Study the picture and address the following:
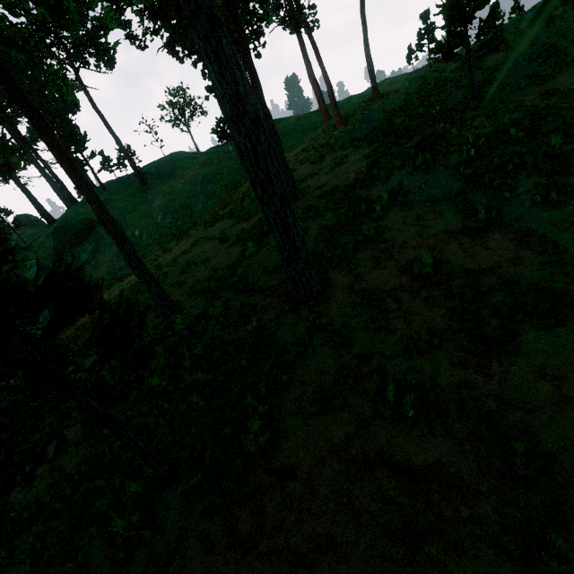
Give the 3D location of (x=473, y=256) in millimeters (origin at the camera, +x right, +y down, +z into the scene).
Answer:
(4584, -736, 7035)

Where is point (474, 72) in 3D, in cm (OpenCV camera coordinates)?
(1166, -1333, 1781)

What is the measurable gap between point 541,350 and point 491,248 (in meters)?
3.41

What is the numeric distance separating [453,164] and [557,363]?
8502mm

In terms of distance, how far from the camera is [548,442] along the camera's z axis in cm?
344

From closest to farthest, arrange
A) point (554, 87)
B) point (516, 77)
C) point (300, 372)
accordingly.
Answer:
1. point (300, 372)
2. point (554, 87)
3. point (516, 77)

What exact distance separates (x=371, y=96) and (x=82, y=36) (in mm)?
42407

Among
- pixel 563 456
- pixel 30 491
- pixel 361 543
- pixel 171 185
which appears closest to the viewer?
pixel 563 456

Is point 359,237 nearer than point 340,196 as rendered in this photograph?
Yes

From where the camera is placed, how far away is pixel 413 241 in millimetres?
8695

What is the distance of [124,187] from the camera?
51.8m

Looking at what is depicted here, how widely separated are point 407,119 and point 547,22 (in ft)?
30.5

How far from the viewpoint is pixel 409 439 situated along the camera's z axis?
432 cm

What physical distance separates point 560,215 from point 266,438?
7781 millimetres

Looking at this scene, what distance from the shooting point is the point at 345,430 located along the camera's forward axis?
192 inches

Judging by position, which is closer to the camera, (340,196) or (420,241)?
(420,241)

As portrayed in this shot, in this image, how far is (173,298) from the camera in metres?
15.3

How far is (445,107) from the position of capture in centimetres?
1777

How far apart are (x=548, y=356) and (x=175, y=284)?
626 inches

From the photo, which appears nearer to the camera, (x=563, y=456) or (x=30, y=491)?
(x=563, y=456)

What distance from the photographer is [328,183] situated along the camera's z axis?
1884 cm

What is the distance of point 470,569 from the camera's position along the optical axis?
3.06 meters

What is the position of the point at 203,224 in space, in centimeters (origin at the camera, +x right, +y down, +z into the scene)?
(-818, -608, 2798)
